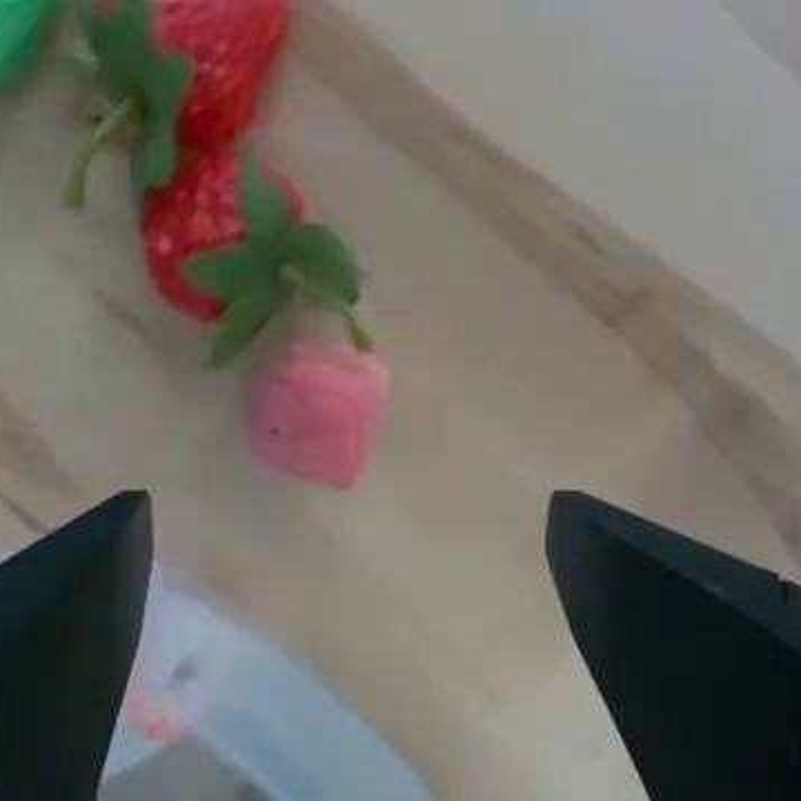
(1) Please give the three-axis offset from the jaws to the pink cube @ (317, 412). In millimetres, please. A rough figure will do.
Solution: 8mm left; 4mm up; 33mm forward
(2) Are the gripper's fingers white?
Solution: No, they're black
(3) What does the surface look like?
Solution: Light wood grain
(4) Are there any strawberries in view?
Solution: Yes, red ones with green leaves
